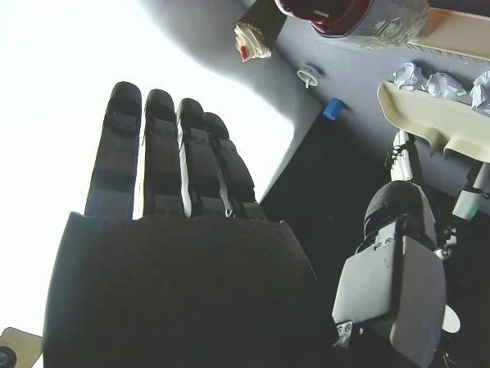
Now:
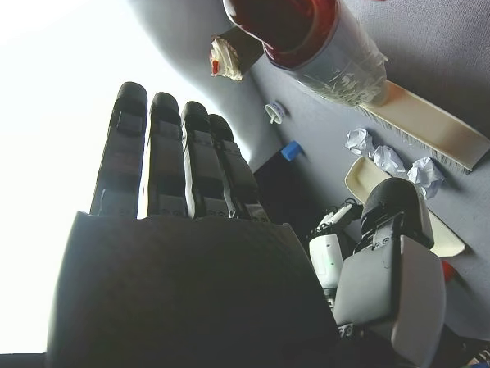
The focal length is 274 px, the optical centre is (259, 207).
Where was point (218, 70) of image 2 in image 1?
[247, 55]
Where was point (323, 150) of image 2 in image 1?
[368, 97]
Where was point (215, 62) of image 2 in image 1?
[242, 48]
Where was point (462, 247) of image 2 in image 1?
out of view
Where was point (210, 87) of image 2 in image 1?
[240, 73]
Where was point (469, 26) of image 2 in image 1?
out of view
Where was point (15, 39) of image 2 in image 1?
[72, 90]
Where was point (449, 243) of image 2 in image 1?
out of view
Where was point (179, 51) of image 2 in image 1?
[204, 49]
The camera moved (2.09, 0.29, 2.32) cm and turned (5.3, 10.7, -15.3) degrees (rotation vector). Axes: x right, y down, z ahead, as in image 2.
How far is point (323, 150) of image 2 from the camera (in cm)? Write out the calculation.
Same point in image 1: (368, 97)
Lens distortion: small
Without the rotation = (368, 97) rotated by (-5.3, -10.7, 15.3) degrees = (330, 154)
Disparity in x = 330 - 323 = 7 px, too small to triangulate
Depth by eye: about 51.4 cm
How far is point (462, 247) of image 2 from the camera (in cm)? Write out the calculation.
Same point in image 1: out of view, so can't triangulate
Depth by eye: about 35.9 cm
